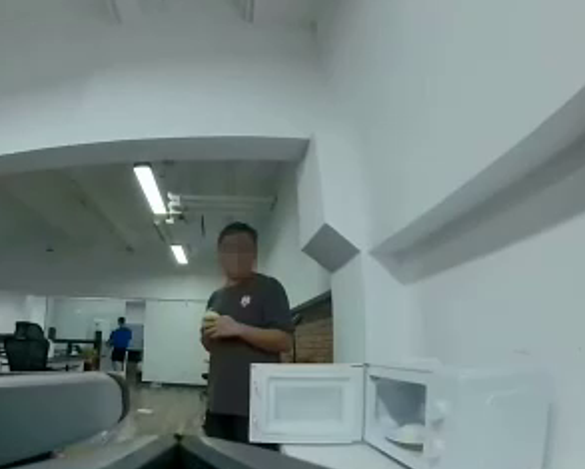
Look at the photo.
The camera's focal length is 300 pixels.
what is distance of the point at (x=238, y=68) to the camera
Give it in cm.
Its depth is about 182.1 centimetres.
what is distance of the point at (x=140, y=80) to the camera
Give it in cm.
Its depth is about 164.2 centimetres.
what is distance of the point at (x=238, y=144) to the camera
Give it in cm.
Its depth is about 170.0 centimetres.
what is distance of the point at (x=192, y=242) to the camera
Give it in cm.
Its depth is about 483.5 centimetres.
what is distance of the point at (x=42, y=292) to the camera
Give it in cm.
Its depth is about 375.8 centimetres.
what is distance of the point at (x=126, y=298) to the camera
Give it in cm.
Its depth is about 423.5 centimetres.
